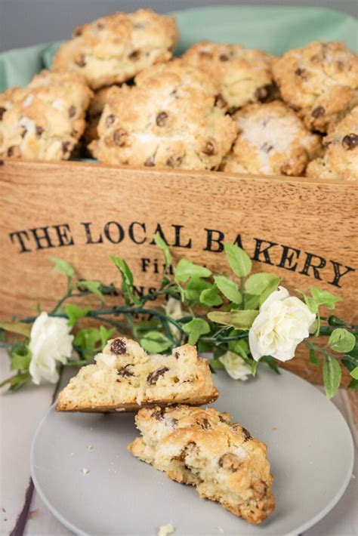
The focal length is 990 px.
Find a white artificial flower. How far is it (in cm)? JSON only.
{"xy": [48, 347], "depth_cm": 55.9}
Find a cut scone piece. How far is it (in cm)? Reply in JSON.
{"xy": [137, 380], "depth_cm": 49.4}
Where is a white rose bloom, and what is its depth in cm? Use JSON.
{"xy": [279, 326], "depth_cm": 49.7}
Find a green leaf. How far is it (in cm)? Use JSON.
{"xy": [234, 318], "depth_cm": 51.6}
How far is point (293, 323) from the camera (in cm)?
49.9
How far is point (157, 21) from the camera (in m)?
0.61
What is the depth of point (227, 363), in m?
0.55
